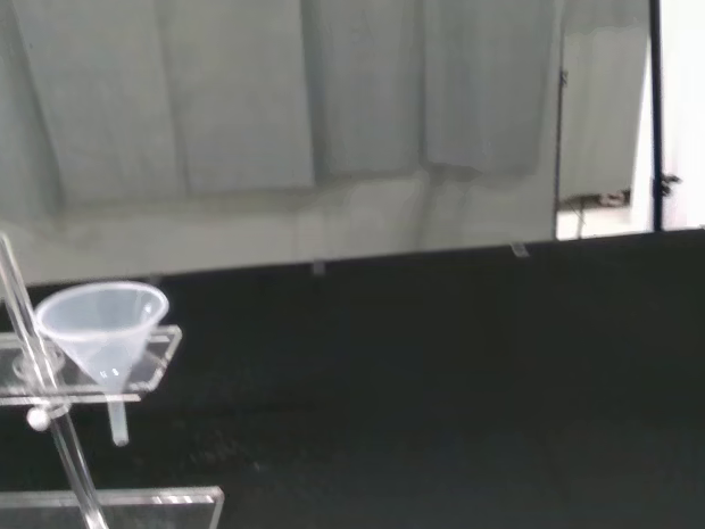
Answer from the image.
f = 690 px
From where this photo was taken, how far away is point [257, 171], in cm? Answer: 132.2 cm.
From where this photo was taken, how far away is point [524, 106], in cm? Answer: 131.1 cm.
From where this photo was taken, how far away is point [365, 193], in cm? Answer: 139.6 cm.
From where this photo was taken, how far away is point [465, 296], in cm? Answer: 92.2 cm.
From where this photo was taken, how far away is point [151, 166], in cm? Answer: 130.3 cm.
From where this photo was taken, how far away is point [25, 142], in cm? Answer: 126.5 cm.
